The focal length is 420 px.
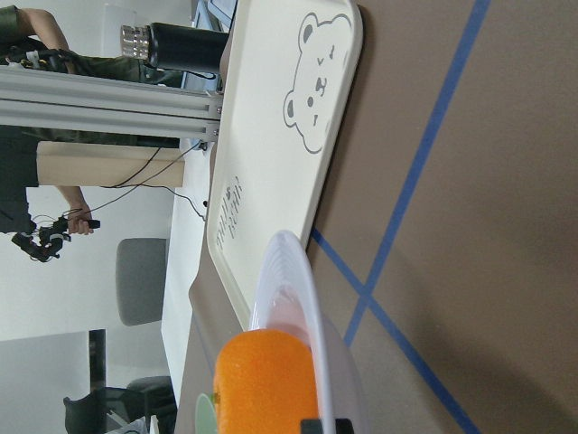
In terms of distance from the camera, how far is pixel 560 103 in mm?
185

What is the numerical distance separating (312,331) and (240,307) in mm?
379

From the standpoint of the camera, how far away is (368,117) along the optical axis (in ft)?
1.002

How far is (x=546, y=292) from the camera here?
0.192 meters

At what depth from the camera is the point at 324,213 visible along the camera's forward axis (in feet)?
1.188

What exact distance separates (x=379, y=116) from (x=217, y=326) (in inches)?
18.00

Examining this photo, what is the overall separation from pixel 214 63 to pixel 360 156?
1.676 feet

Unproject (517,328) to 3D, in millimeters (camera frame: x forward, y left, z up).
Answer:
(205, -112, -56)

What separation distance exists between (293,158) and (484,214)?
221mm

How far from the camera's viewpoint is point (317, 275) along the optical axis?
37.5 centimetres

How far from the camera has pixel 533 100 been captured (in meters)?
0.196

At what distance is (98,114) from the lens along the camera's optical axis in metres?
0.523

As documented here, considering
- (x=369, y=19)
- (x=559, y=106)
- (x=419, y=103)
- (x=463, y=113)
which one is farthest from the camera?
(x=369, y=19)

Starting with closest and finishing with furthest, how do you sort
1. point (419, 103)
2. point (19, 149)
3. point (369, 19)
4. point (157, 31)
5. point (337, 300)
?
point (419, 103) → point (369, 19) → point (337, 300) → point (157, 31) → point (19, 149)

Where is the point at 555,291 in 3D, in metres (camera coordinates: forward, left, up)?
(0.188, -0.121, -0.035)

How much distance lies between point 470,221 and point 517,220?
2.8cm

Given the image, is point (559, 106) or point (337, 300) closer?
point (559, 106)

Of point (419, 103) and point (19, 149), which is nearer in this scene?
point (419, 103)

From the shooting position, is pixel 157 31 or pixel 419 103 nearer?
pixel 419 103

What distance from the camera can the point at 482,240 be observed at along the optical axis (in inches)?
8.74

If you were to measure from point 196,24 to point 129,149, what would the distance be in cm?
43.9

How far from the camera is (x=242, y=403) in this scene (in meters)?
0.171

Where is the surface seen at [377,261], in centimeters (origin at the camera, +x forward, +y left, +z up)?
(30.0, -6.4, -3.3)
